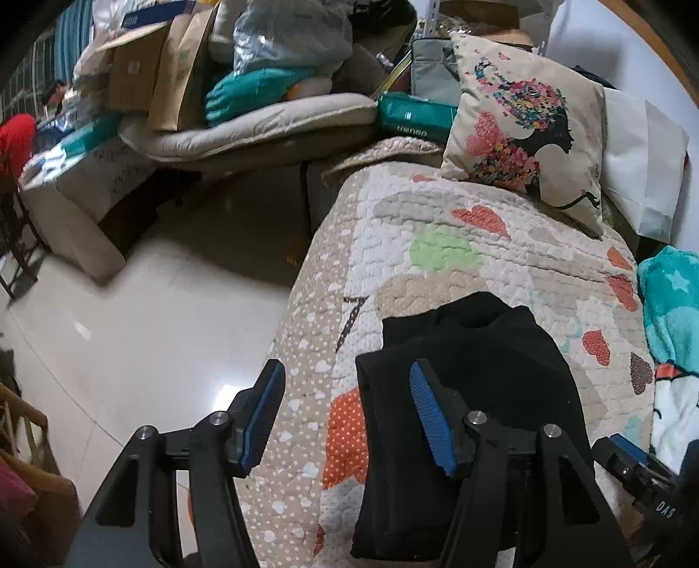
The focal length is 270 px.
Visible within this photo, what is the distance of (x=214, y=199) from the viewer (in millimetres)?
968

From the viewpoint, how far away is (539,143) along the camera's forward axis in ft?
1.06

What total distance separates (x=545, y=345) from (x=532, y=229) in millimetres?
273

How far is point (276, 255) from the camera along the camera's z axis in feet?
2.56

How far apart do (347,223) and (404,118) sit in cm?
29.0

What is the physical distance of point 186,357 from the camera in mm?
554

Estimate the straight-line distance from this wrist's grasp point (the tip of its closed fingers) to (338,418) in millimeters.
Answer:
89

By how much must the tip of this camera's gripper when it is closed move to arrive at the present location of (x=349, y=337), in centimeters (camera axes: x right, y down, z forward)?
(0.1, 0.5, 11.1)

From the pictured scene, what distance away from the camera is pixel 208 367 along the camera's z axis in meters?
0.55

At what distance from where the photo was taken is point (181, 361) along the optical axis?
545 millimetres

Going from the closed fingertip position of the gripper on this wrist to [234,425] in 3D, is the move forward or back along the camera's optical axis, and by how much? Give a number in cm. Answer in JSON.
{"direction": "back", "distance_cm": 6.0}

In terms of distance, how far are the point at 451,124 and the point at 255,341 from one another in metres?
0.64

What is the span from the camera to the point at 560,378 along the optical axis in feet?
0.47

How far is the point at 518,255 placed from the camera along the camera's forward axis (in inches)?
12.48

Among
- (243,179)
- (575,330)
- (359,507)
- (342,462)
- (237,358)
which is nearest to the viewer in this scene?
(359,507)

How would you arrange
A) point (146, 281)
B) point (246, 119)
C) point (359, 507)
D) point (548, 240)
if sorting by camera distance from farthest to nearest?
point (146, 281) > point (246, 119) > point (548, 240) > point (359, 507)

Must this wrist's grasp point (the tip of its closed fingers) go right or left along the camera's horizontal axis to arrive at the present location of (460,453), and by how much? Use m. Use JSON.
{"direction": "right", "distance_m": 0.033}

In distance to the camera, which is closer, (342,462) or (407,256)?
(342,462)

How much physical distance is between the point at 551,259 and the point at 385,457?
1.218ft

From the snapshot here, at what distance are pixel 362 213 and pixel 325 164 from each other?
202 mm

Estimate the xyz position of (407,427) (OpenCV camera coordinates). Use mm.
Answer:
(31, 71, 127)

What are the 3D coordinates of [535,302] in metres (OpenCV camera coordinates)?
(0.231, 0.010, 0.274)

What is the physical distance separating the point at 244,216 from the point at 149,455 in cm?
96.1

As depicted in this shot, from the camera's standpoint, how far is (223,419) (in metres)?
0.07

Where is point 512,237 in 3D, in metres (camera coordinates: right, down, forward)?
(0.241, -0.082, 0.336)

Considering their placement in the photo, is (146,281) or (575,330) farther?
(146,281)

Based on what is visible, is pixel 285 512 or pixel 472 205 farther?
pixel 472 205
